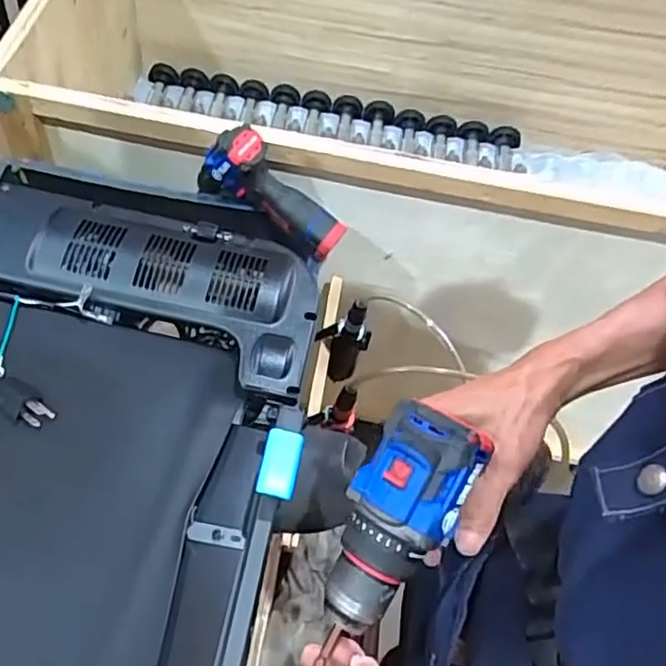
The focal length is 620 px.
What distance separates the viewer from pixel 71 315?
564 mm

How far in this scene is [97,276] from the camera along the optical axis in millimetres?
556

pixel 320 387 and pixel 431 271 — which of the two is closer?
pixel 320 387

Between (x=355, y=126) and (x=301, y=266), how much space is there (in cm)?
87.7

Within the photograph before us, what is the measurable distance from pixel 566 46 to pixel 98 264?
1.183 m

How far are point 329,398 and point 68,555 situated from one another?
0.572 m

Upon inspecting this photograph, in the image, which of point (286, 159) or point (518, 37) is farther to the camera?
point (518, 37)

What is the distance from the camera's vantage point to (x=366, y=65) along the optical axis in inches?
54.81

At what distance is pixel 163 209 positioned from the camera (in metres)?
0.848

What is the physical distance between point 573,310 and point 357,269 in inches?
13.76

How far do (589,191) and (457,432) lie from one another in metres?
1.271

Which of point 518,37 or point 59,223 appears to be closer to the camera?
point 59,223

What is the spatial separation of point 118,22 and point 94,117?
50.6 centimetres

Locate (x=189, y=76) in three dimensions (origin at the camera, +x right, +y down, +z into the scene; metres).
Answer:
(-0.320, -0.565, 1.363)

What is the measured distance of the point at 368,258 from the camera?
101.4cm

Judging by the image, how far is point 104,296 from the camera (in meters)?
0.555

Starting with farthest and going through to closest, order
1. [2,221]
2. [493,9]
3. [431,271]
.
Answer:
1. [493,9]
2. [431,271]
3. [2,221]

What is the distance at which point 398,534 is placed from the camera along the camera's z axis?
0.351 m

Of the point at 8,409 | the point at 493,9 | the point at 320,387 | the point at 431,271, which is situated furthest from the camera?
the point at 493,9

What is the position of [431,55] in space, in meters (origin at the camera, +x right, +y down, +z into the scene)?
(0.203, -0.591, 1.376)

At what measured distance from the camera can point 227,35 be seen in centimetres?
132.6

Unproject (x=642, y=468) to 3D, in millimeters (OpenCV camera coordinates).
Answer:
(142, 63, 305)

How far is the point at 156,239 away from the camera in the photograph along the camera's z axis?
58.6 cm
